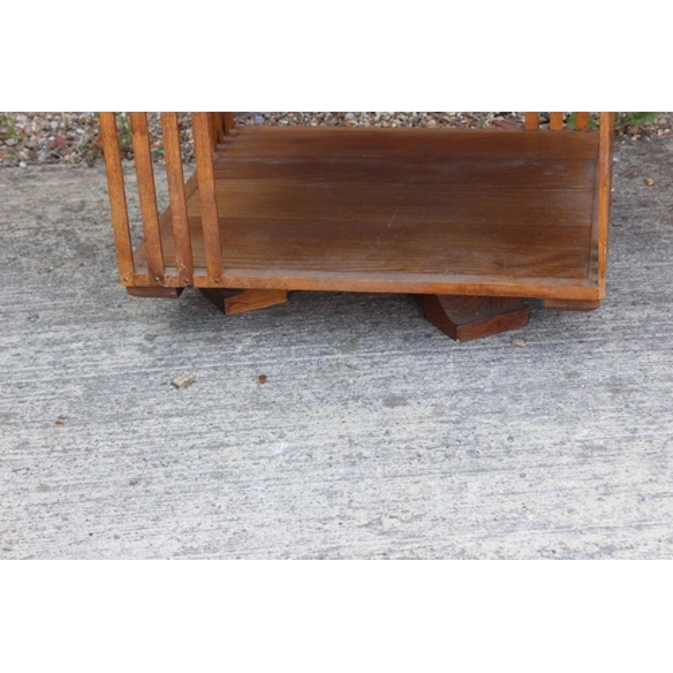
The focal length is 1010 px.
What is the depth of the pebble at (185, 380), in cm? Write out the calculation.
Edge pixels: (173, 386), (195, 373)
Actual size ≈ 5.9 cm
Size in pixels = √((195 - 173)² + (386 - 373)²) = 26 px
Depth = focal length × actual size / size in pixels = 1010 × 5.9 / 26 = 229.2 cm
